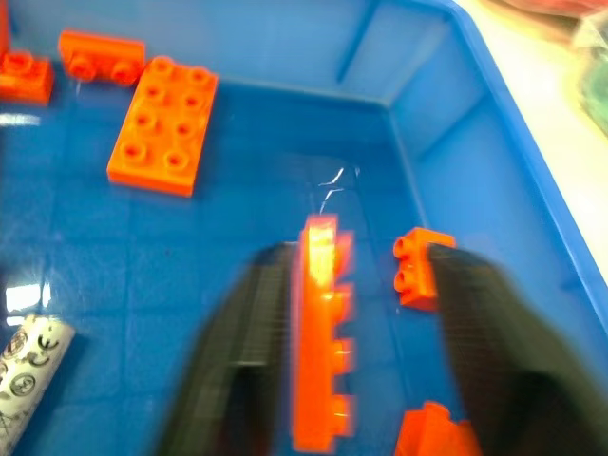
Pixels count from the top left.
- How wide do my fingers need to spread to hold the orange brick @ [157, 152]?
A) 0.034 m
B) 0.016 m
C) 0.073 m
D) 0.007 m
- A
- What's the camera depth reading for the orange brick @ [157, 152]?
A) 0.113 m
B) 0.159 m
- B
